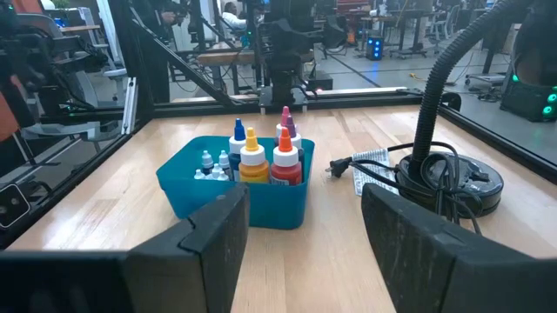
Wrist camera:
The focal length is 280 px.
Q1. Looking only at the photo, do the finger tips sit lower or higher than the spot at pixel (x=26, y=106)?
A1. lower

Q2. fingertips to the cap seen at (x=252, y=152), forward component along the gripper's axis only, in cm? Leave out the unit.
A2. 18.4

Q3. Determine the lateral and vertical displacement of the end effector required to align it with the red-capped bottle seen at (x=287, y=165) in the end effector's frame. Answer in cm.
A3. left by 0.3 / down by 5.6

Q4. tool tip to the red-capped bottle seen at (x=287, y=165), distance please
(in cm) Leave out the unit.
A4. 18.6

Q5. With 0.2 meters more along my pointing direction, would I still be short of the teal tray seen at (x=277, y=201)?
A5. no

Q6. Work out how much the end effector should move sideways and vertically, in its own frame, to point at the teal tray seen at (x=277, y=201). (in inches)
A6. left by 0.6 / down by 3.6

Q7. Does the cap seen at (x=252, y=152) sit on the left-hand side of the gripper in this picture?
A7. yes

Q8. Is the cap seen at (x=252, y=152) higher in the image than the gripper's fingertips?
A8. yes

